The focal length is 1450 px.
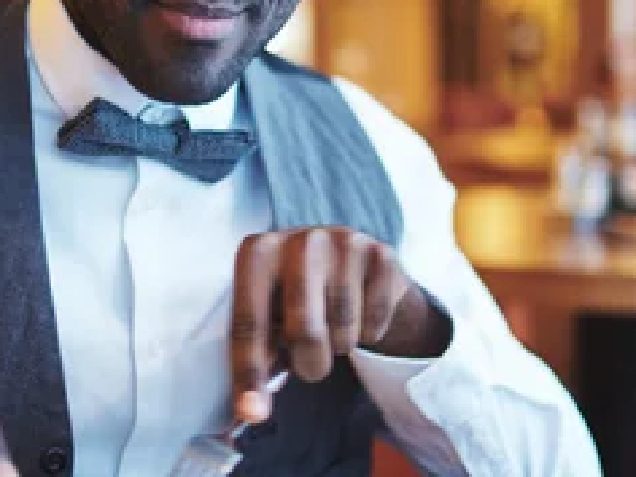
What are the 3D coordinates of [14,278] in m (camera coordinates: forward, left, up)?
(1.38, 0.29, -0.04)

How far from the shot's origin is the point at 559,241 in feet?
9.97

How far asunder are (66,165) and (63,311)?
0.15m

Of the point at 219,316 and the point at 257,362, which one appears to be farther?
the point at 219,316

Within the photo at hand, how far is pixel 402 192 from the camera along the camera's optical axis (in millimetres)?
1694

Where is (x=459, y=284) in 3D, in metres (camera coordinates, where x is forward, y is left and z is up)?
(1.64, -0.16, -0.05)

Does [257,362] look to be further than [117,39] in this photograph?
No

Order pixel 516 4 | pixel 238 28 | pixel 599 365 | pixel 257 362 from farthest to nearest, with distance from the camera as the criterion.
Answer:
pixel 516 4 > pixel 599 365 > pixel 238 28 > pixel 257 362

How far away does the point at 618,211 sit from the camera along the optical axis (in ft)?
10.5

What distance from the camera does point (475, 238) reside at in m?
3.01

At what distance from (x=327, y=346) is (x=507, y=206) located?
96.5 inches

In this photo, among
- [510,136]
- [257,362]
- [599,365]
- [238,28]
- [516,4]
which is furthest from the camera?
[516,4]

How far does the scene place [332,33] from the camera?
7.11 m

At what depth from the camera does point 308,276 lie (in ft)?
3.85

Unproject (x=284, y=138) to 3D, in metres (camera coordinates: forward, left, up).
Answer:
(1.60, 0.04, 0.11)

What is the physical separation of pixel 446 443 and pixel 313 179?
32cm

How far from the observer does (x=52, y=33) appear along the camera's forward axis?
1.51m

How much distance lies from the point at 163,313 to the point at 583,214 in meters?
1.93

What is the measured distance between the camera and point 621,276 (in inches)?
105

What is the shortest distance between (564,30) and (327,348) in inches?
245

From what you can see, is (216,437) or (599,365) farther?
(599,365)

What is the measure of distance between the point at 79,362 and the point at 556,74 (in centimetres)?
608

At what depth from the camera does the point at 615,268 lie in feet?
8.90
